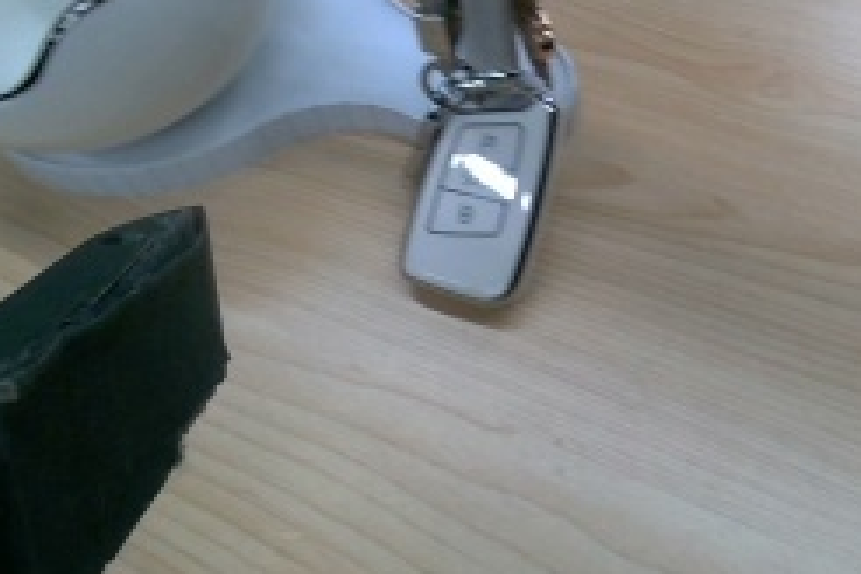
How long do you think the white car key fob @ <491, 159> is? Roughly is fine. 6 centimetres
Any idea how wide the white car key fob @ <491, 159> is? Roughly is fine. 4 centimetres
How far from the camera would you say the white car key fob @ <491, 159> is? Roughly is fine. 23 centimetres
